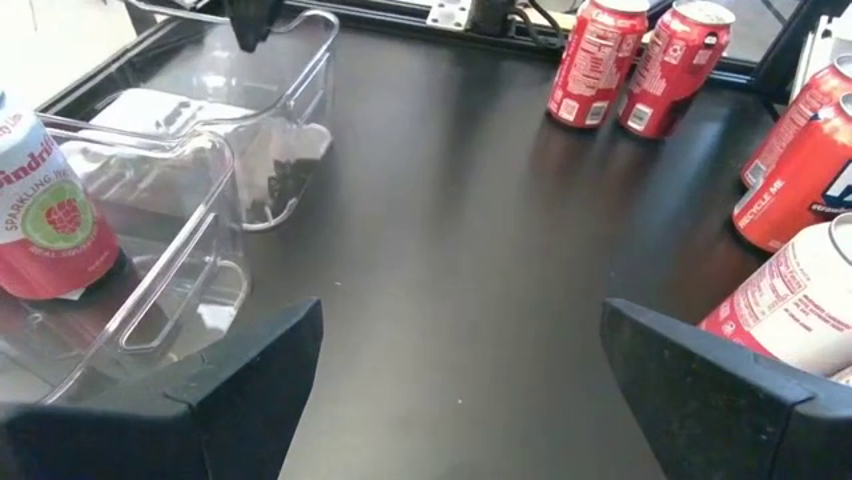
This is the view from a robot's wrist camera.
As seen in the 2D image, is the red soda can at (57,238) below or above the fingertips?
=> above
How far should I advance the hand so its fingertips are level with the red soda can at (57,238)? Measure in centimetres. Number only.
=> 13.5
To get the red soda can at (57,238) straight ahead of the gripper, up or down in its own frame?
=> down
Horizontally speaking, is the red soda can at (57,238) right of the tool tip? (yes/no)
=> no
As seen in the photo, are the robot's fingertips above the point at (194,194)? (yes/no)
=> no
